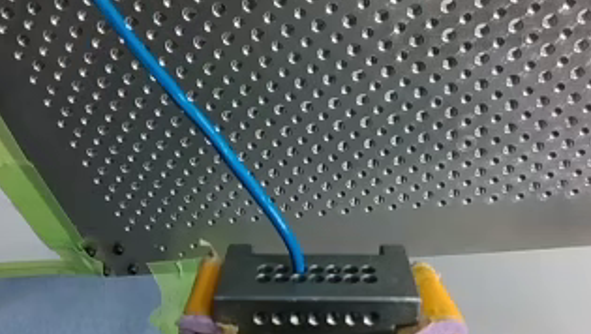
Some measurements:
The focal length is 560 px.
In three-dimensional space, how far apart are the spot at (584, 194) and the spot at (346, 4)? Answer: Estimated: 244 mm.
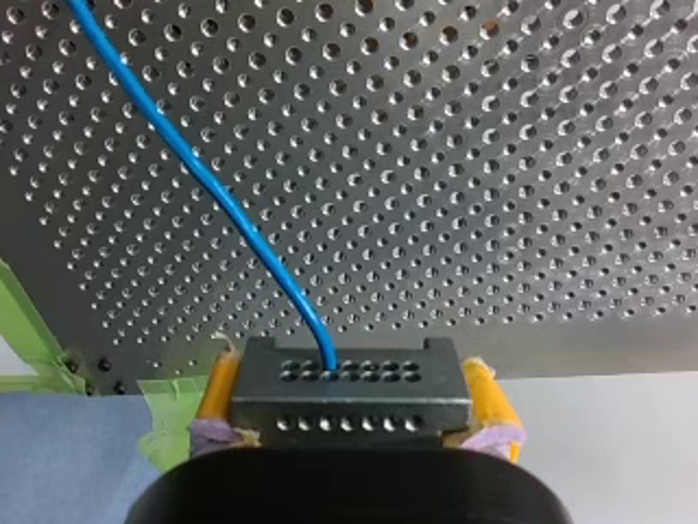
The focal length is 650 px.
In three-dimensional space, how far apart are the spot at (341, 317) and the spot at (694, 162)? Answer: Estimated: 245 mm.
